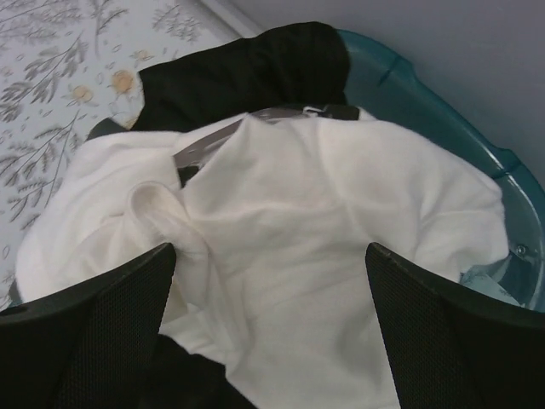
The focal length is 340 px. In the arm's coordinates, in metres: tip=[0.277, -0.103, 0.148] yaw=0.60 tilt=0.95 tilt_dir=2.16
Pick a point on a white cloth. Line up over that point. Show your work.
White cloth: at (271, 227)
Going straight down, the gripper lands at: (269, 250)
Error right in the picture ≈ 0.001 m
Error up in the picture ≈ 0.010 m
Picture right, in the arm's axes = (cos(yaw), sin(yaw)) = (cos(0.60), sin(0.60)) = (0.825, 0.565)
Picture up, in the arm's axes = (-sin(yaw), cos(yaw)) = (-0.565, 0.825)
Move = error right × picture right + error up × picture up = 0.001 × (0.825, 0.565) + 0.010 × (-0.565, 0.825) = (-0.005, 0.009) m
Goal = tip + move = (0.277, -0.103) + (-0.005, 0.009) = (0.272, -0.094) m
Length of the move = √((-0.005)² + 0.009²) = 0.010 m
Lined up already (within 0.02 m)? 0.010 < 0.02, so yes
